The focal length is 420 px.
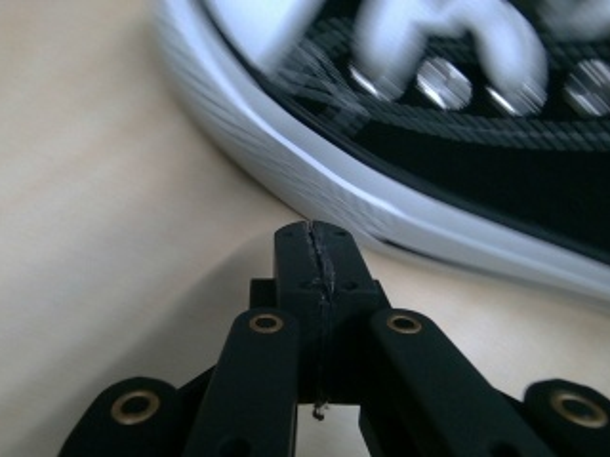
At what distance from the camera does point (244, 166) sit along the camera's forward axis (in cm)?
13.7

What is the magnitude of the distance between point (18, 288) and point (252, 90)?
0.090 m

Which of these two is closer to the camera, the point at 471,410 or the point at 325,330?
the point at 471,410

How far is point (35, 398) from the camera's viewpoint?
0.103m

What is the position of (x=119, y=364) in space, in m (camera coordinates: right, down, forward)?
(-0.051, 0.038, 0.110)

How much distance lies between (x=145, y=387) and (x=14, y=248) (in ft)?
0.279

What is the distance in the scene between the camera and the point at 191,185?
0.432 ft

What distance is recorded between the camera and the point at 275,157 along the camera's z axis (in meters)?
0.131

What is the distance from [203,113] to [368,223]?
6.5 cm

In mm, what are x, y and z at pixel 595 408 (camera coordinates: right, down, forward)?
(40, 25, 60)

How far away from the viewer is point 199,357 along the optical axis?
11.5 centimetres

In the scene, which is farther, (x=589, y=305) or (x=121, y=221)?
(x=589, y=305)

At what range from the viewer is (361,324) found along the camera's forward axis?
79mm

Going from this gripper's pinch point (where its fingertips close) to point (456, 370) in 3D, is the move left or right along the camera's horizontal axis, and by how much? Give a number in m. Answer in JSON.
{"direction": "right", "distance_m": 0.021}

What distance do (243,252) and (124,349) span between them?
44 mm

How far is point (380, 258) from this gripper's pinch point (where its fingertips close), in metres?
0.028

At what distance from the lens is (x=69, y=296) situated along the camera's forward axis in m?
0.113

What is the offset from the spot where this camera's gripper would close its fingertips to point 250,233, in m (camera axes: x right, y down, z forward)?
(-0.018, -0.006, 0.017)

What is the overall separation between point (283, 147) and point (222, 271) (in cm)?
4.3

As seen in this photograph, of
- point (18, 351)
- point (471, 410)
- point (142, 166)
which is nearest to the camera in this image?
point (471, 410)

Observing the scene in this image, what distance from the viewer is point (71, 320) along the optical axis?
4.38 inches

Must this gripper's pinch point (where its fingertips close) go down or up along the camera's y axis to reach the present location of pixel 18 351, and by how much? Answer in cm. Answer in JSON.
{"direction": "down", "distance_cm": 2.6}

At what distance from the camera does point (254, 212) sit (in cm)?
13.3

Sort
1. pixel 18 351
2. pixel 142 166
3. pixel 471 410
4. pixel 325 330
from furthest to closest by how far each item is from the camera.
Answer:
pixel 142 166 > pixel 18 351 > pixel 325 330 > pixel 471 410

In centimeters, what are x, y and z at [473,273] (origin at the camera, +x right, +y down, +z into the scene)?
(5.5, 1.5, 14.1)

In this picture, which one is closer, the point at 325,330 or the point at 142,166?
the point at 325,330

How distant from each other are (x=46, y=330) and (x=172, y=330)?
0.034 m
